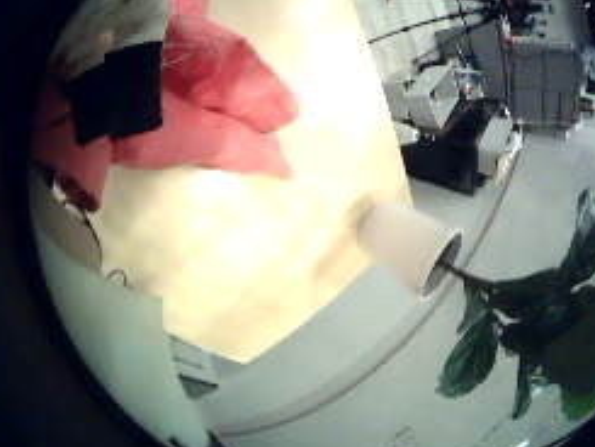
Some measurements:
Prompt: Find which of the spot at (278, 334) and the spot at (331, 30) lies farther from the camera.
Response: The spot at (278, 334).

Prompt: How far into the scene is the spot at (210, 246), counting from the camera?
Response: 35.0cm.

Prompt: Tell me the distance between the camera and the spot at (299, 256).
Response: 43.2cm.

Prompt: depth of the spot at (324, 149)
Response: 32.9cm.

Prompt: What's the z-distance of the spot at (365, 188) from the camera?
Response: 40.8cm.

